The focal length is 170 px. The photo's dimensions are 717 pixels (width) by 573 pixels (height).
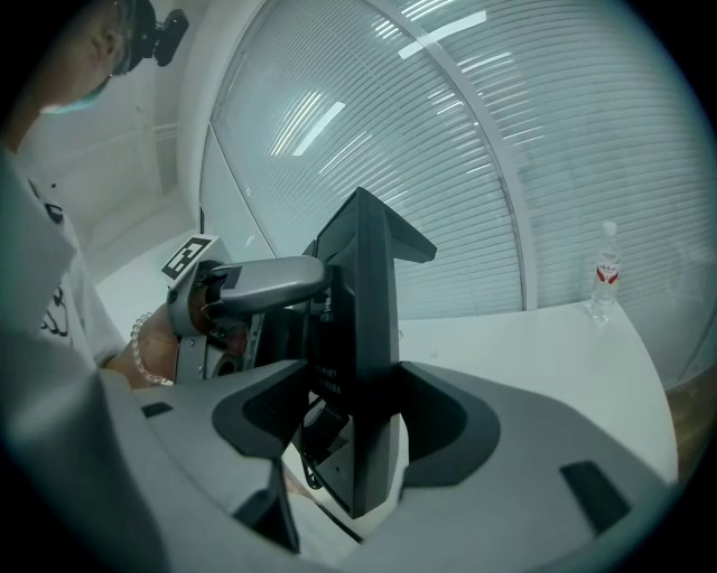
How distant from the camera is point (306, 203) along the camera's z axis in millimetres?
649

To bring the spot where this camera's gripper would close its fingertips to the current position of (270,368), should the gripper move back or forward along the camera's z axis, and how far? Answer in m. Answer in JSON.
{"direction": "back", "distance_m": 0.019}

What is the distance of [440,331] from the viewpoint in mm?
498

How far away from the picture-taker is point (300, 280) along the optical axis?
0.329 feet

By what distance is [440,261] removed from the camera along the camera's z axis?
1.626 ft

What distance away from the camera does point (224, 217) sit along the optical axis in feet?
3.86

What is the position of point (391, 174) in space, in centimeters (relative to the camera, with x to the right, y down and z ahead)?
(9.4, -31.5, 43.6)

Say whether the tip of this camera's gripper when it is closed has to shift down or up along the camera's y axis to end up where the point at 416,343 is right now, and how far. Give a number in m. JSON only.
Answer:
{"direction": "down", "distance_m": 0.141}

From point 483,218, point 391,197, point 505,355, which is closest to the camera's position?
point 505,355

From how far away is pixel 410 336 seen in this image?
55.4 cm

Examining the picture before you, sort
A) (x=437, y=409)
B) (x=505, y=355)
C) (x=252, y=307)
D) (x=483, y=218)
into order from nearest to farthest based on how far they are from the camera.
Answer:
(x=437, y=409) < (x=252, y=307) < (x=505, y=355) < (x=483, y=218)

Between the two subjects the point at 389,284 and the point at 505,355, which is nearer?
the point at 389,284

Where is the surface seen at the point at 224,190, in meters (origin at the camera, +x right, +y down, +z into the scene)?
(-0.992, -0.682, 0.963)

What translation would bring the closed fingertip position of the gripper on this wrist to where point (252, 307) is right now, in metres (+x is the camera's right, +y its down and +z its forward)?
(-0.067, -0.036, 0.000)

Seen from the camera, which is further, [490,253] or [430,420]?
[490,253]

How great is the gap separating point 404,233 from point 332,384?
0.13 m

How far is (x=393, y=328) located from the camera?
0.10 metres

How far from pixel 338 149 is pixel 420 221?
0.35 m

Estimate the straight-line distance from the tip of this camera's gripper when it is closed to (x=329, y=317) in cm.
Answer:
3.3

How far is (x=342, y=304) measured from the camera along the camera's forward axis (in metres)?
0.11

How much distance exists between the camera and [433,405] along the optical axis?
0.225 feet

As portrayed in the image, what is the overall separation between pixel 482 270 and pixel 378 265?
48.0 cm

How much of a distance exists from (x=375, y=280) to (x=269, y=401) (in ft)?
0.29

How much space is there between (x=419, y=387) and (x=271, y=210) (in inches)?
37.92

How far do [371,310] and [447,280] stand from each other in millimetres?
499

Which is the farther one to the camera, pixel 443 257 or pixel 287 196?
pixel 287 196

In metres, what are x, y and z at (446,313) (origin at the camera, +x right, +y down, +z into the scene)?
(0.319, 0.114, 0.574)
